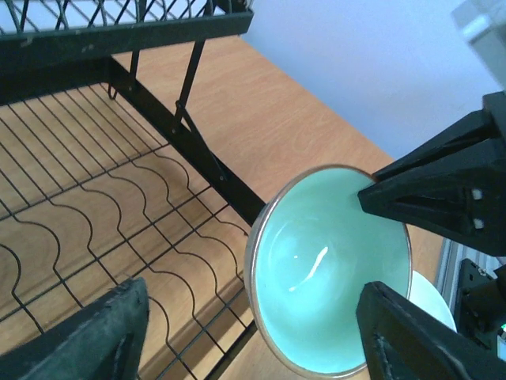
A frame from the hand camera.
Side offset from my fingertips to the mint bowl at 328,269, in inches? 2.0 inches right
Please tell me the depth of the mint bowl at 328,269 as seen from the camera. Measure in inches. ~8.3 inches
